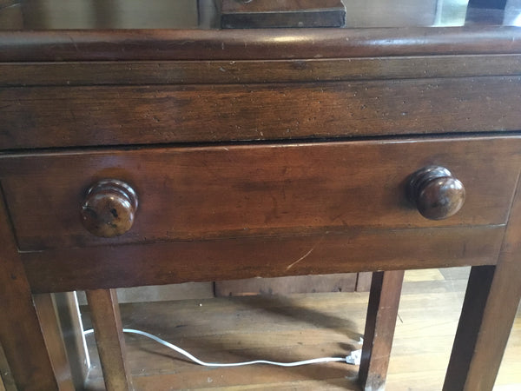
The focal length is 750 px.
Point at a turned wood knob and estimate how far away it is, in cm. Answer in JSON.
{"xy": [436, 192], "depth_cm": 61.9}
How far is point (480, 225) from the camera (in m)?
0.67
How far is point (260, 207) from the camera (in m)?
0.64
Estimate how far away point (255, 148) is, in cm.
61.9
